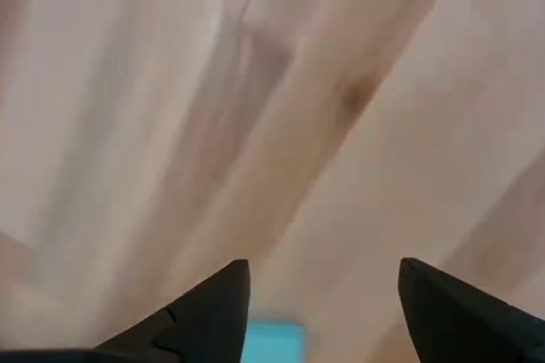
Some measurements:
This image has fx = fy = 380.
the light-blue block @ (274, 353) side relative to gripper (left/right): left
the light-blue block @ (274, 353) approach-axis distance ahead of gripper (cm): 9.6
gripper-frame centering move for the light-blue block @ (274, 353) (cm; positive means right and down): -2.0, 11.0
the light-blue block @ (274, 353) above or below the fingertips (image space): below
